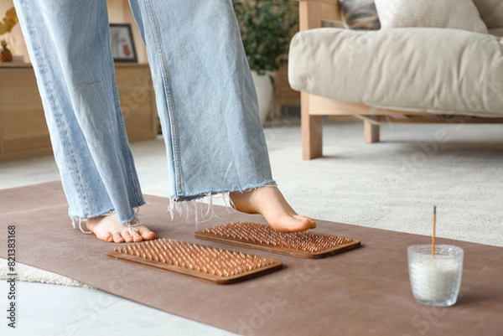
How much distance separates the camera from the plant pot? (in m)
4.49
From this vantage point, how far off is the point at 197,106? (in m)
2.10
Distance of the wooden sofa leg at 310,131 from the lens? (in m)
3.09
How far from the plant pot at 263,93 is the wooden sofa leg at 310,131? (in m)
1.43
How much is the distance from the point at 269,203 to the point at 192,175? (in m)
0.18
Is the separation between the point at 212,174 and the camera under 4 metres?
yes
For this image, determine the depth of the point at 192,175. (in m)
2.10
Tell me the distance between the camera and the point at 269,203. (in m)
2.05
